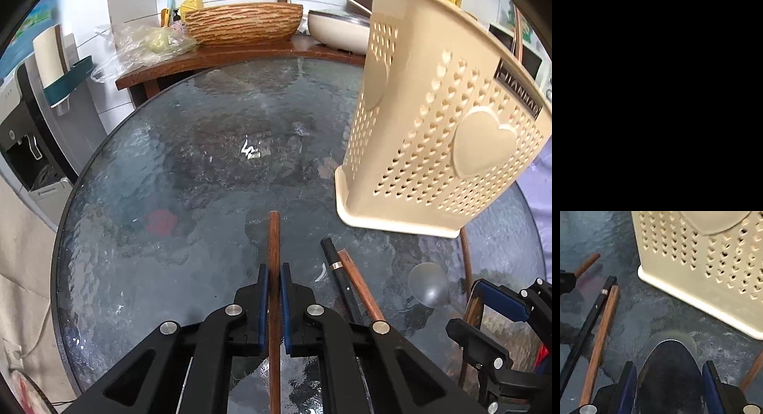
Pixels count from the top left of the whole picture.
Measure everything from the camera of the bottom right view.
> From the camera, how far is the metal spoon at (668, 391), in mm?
113
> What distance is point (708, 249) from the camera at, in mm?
143
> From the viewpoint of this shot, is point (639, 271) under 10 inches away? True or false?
True
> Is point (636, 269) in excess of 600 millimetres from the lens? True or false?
False
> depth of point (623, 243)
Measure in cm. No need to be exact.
25
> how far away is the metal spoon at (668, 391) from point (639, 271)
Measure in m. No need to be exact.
0.13
